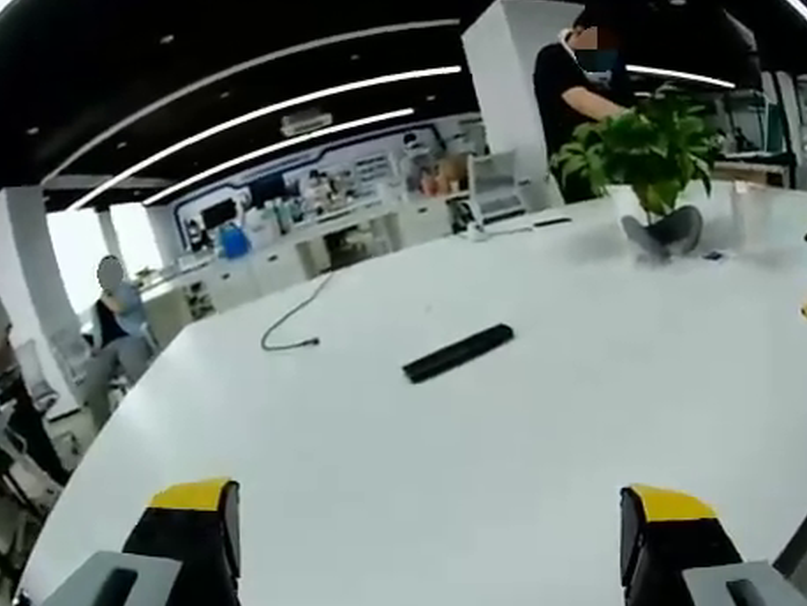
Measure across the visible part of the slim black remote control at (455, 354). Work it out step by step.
Physical size ≈ 15.2 cm
Edges: (405, 377), (511, 330)
Size in pixels = √((511 - 405)² + (377 - 330)²) = 116 px
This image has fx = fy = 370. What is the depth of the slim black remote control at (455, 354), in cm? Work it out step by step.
Distance from the camera = focal length × physical size / size in pixels = 370 × 15.2 / 116 = 48.5 cm
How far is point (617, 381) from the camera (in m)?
0.342
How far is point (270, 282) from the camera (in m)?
2.607
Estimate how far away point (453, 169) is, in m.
2.893
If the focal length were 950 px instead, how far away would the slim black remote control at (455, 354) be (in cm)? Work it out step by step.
Distance from the camera = focal length × physical size / size in pixels = 950 × 15.2 / 116 = 124.5 cm
